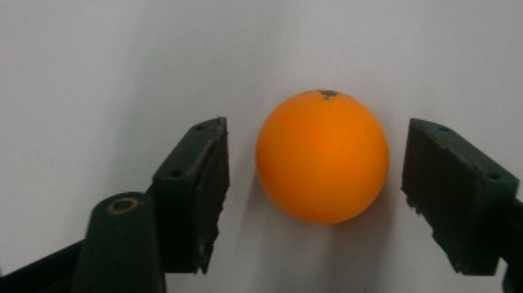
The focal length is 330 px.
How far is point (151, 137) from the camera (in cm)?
14.1
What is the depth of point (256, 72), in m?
0.140
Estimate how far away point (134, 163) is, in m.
0.140
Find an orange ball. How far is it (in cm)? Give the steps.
Pixel: (321, 155)
Edge pixels: (256, 157), (388, 157)
Apparent size = 388 - 256 = 132 px
Physical size ~ 3.9 cm
Depth = focal length * physical size / apparent size = 330 * 3.9 / 132 = 9.8 cm
